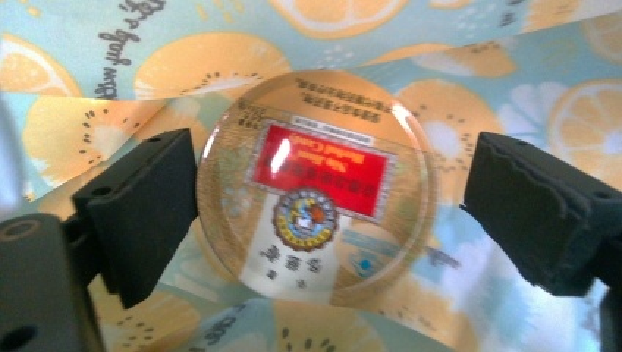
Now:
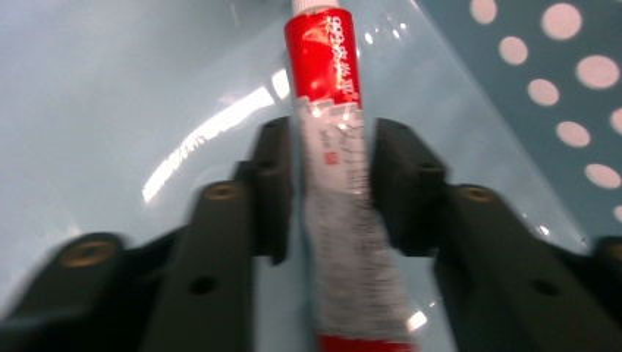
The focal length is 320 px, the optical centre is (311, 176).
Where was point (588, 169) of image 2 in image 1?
out of view
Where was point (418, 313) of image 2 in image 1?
out of view
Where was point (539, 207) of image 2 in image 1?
out of view
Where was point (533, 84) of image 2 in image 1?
out of view
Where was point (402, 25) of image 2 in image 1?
out of view
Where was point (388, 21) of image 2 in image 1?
out of view
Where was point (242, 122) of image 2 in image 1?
out of view
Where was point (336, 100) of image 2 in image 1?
out of view
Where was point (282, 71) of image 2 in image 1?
out of view
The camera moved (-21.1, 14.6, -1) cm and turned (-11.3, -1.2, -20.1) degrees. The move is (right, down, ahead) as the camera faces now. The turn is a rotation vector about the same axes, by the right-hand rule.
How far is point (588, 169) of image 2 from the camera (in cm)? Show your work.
Match in image 1: out of view, so can't triangulate
Estimated depth ~ 9.2 cm
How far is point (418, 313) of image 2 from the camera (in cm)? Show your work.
Match in image 1: out of view, so can't triangulate
Estimated depth ~ 11.0 cm
